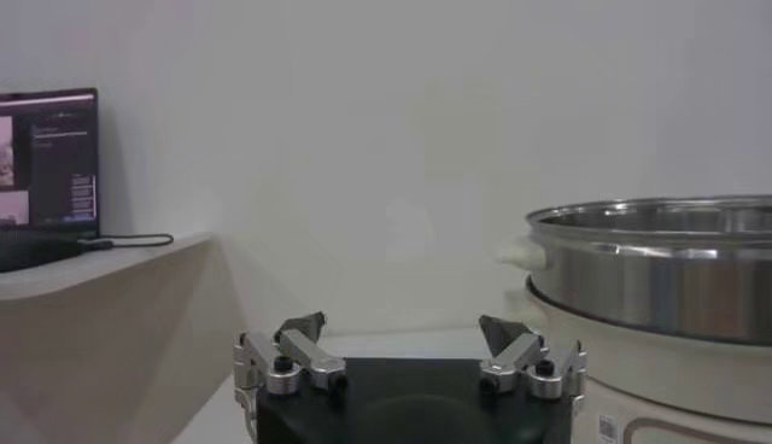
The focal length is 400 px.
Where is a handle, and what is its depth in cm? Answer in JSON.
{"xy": [524, 255], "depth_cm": 37.0}
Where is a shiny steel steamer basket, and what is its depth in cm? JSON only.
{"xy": [649, 279], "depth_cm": 27.8}
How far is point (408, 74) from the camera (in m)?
0.658
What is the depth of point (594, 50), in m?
0.635
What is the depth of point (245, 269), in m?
0.704
